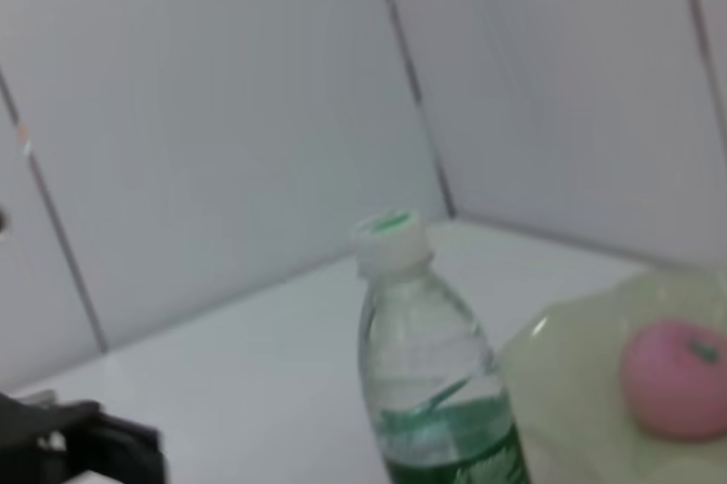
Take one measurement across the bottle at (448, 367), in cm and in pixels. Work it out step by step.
Real size ≈ 5.6 cm
Endpoints: (364, 390), (495, 355)
Size in pixels = sqrt((495 - 364)^2 + (390 - 355)^2) = 136 px
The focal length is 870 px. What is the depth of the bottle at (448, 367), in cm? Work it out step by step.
Distance = focal length * real size / size in pixels = 870 * 5.6 / 136 = 35.8 cm
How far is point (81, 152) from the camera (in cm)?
85.4
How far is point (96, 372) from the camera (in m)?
0.823
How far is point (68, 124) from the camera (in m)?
0.847
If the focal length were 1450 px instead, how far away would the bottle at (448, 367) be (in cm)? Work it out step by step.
Distance = focal length * real size / size in pixels = 1450 * 5.6 / 136 = 59.7 cm
